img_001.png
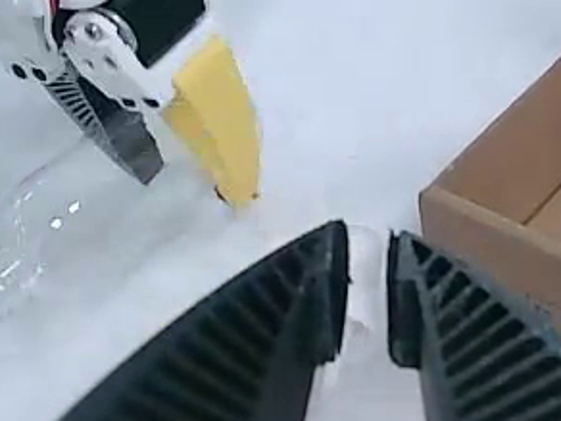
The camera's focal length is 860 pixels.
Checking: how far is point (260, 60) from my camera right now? 0.393m
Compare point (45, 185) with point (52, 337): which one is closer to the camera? point (52, 337)
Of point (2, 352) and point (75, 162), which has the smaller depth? point (2, 352)
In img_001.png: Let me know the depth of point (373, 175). 0.320m
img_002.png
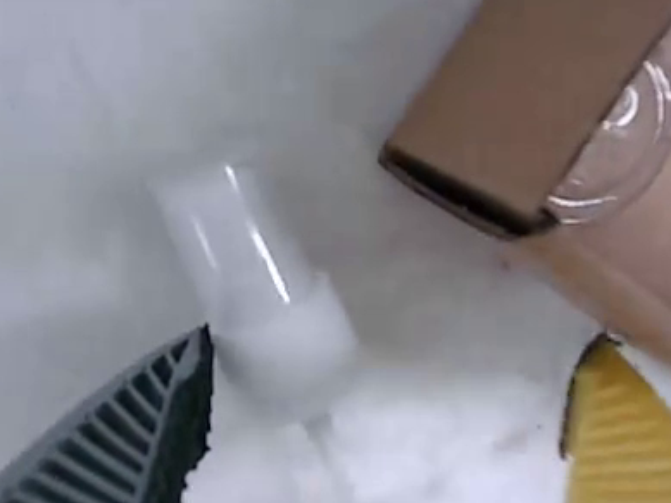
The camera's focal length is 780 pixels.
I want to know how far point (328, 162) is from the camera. 0.146m
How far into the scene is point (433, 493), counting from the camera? 0.169m
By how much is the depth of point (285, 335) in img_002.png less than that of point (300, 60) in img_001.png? 0.253m
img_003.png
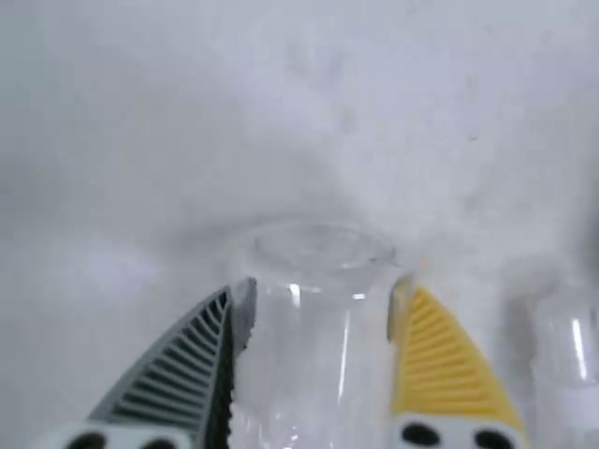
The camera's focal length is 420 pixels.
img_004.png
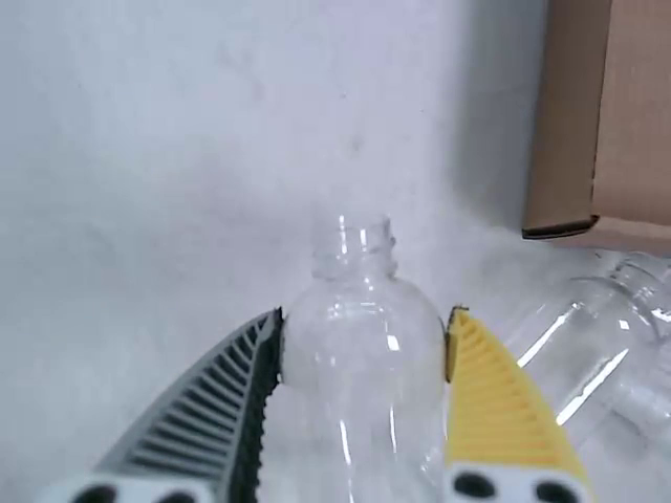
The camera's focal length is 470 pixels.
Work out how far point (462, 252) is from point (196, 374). 0.130m
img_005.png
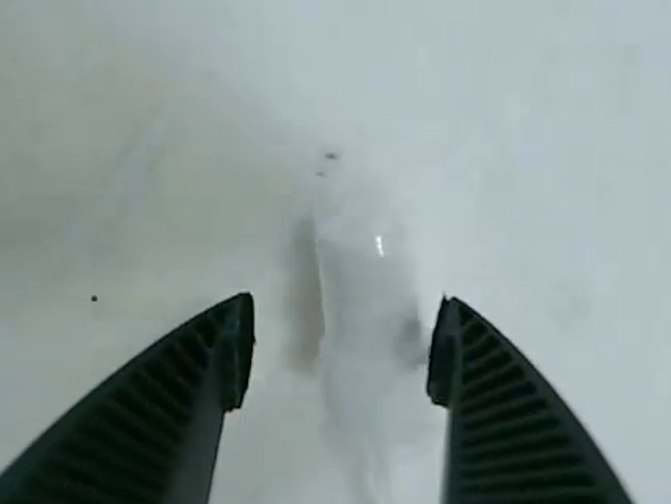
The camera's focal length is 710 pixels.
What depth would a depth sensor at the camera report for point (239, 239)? 0.161m
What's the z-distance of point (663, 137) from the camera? 0.153m
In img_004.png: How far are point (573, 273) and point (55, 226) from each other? 0.216m
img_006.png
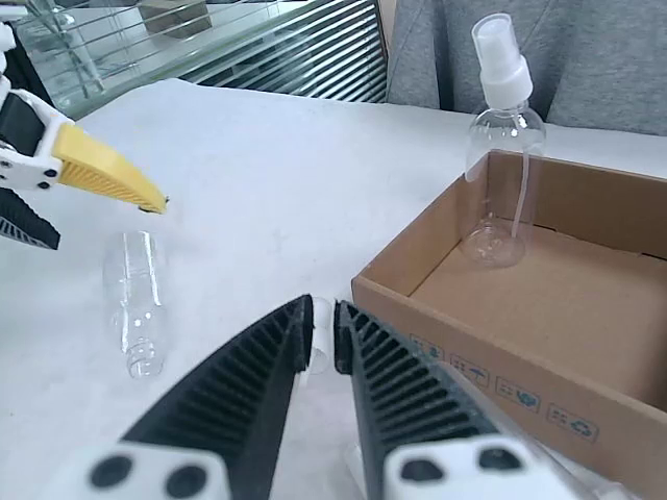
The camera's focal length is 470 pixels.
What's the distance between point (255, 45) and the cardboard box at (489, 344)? 0.818m
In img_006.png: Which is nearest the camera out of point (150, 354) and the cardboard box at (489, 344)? the cardboard box at (489, 344)
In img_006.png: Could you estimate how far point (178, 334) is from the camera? 0.292m
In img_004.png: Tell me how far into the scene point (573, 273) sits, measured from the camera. 0.195m
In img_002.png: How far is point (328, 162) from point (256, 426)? 0.054m
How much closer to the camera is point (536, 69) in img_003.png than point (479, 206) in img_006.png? 0.196m
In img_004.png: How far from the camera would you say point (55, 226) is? 0.201m
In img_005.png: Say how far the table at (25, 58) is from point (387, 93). 0.076m
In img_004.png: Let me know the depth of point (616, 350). 0.192m
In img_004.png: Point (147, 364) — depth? 0.197m
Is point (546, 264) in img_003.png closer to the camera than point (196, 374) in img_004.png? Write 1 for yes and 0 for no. 0
